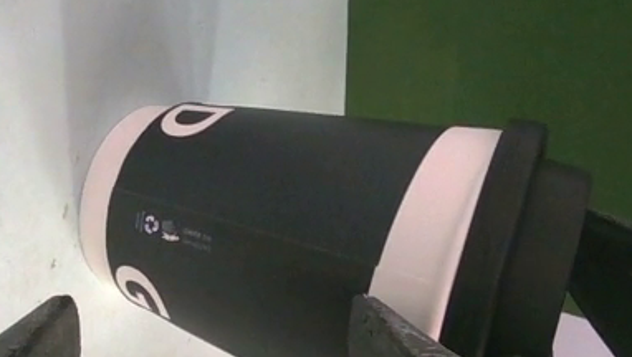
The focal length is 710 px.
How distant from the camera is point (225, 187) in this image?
0.179 meters

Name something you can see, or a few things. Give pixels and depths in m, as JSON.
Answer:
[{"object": "cup", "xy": [278, 217], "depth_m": 0.170}]

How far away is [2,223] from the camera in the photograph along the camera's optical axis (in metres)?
0.174

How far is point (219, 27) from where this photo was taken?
9.73 inches

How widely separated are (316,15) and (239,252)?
0.170m

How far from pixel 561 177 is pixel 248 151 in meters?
0.074

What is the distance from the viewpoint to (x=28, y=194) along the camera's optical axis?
0.180m

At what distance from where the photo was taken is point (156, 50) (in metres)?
0.217

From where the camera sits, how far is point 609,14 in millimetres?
294

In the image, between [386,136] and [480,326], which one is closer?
[480,326]

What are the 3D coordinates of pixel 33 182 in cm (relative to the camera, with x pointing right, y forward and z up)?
(-7.5, 18.1, -0.1)

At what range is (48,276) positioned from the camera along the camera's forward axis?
193 millimetres

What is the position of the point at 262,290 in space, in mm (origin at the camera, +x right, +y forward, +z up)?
(-13, 170, -27)

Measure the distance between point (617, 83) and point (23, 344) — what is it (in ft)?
0.863

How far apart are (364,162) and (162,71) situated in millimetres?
85

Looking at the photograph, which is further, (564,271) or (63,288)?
(63,288)

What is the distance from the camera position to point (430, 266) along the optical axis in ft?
0.496

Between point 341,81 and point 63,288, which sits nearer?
point 63,288
